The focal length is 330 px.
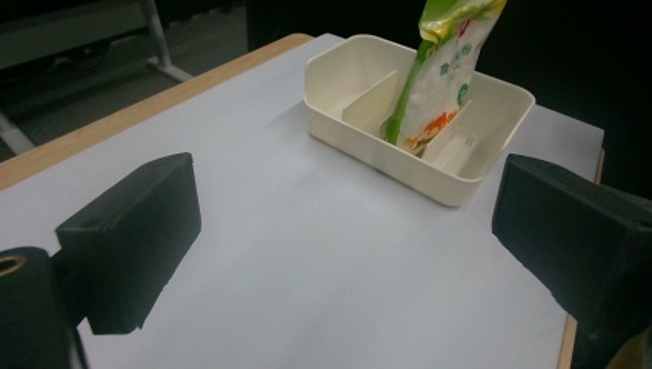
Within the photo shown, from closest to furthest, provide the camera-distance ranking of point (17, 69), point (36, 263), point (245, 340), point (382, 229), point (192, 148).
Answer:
point (36, 263), point (245, 340), point (382, 229), point (192, 148), point (17, 69)

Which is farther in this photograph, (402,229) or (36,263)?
(402,229)

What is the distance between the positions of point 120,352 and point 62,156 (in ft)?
0.923

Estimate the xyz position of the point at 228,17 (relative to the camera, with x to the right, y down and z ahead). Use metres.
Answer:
(-0.708, -1.224, 2.439)

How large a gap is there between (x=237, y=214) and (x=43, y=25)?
5.293 ft

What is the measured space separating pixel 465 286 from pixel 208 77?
492 millimetres

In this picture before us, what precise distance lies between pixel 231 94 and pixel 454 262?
381mm

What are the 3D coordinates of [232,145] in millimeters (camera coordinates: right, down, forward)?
(-113, -48, 411)

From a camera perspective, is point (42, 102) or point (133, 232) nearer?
point (133, 232)

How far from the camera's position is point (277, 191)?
0.361 metres

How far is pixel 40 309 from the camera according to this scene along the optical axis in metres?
0.046

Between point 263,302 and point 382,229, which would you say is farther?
point 382,229

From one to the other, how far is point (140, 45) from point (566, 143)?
2.311m

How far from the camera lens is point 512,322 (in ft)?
0.899

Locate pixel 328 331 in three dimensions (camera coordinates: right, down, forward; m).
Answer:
(0.003, 0.115, 0.258)

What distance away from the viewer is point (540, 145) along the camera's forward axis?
449 millimetres

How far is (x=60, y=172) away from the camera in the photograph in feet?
1.176

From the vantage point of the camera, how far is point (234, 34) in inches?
87.23

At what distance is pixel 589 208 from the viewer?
0.066 metres

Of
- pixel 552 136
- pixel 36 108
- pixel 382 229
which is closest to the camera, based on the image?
pixel 382 229

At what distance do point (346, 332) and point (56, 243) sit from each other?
0.878 ft

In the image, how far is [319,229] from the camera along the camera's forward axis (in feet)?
1.076

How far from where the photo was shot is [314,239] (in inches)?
12.58
